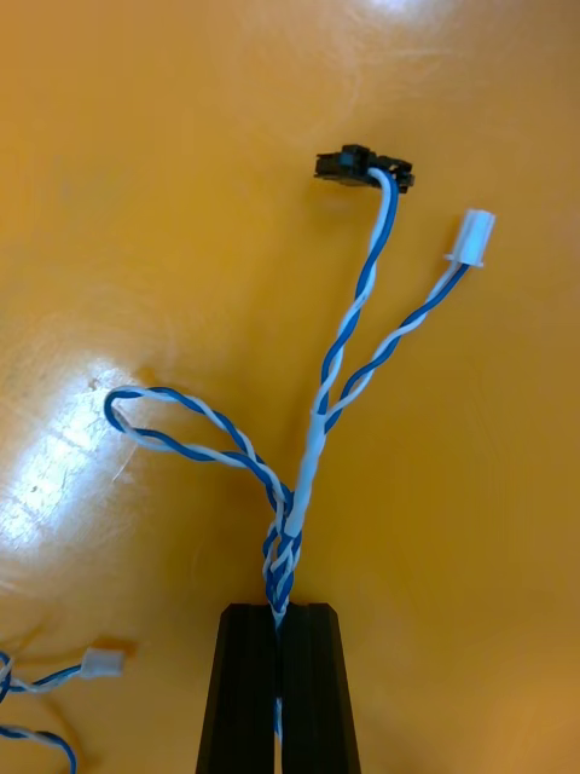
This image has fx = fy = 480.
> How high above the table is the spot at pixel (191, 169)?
around 0mm
